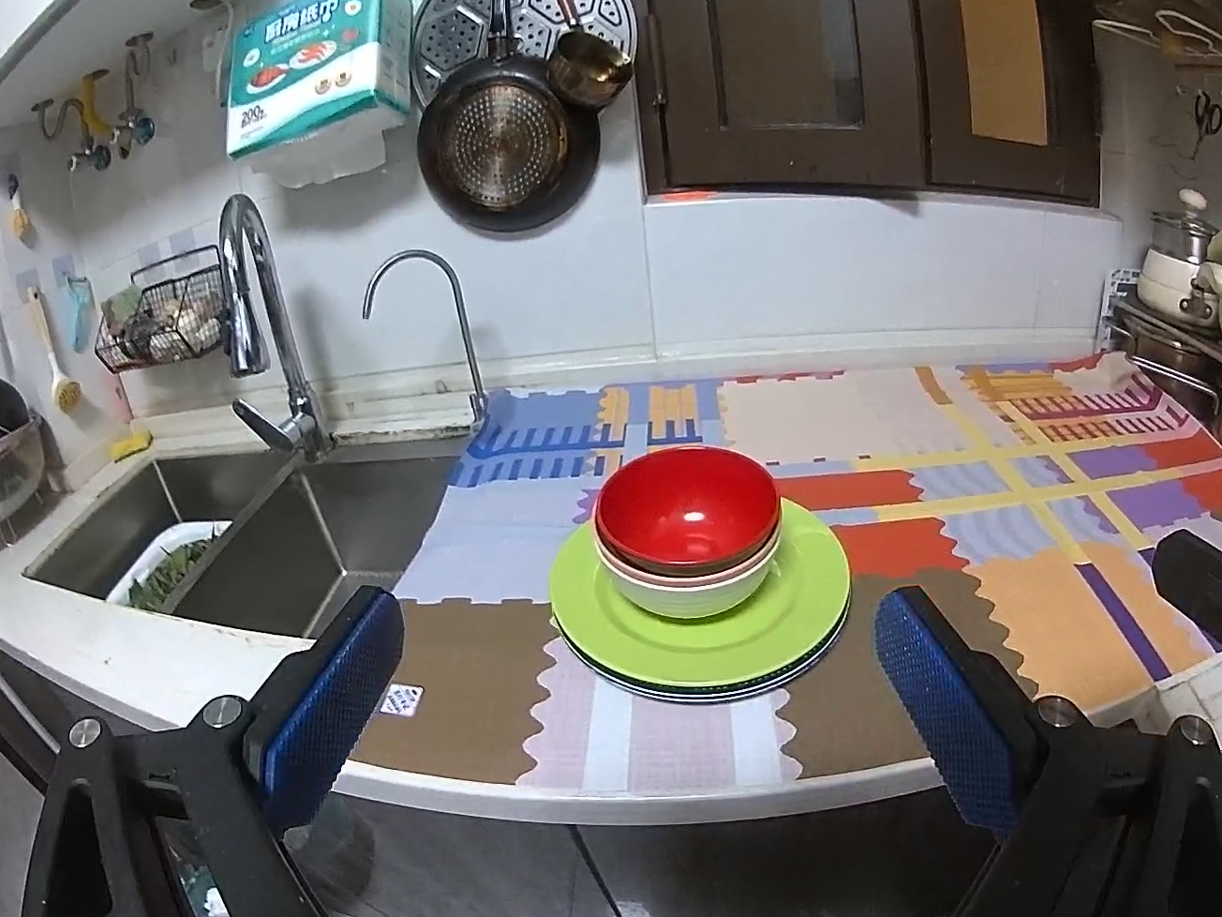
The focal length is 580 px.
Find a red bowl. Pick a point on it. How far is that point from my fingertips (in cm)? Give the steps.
Where the fingertips would meet: at (638, 576), depth ≈ 13.1 cm
Red bowl: at (690, 510), depth ≈ 42.0 cm
Forward = object depth − fingertip depth = 42.0 − 13.1 = 28.9 cm
Right of the fingertips ≈ 3.7 cm
Down from the fingertips ≈ 2.7 cm
Distance = √(forward² + right² + down²) = √(28.9² + 3.7² + 2.7²) = 29.3 cm
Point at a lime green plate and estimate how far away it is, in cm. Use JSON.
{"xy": [773, 629], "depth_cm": 36.0}
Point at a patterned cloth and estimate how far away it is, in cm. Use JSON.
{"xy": [1022, 493], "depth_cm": 47.6}
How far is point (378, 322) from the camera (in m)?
0.75
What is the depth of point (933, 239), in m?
0.68
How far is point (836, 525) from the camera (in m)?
0.48
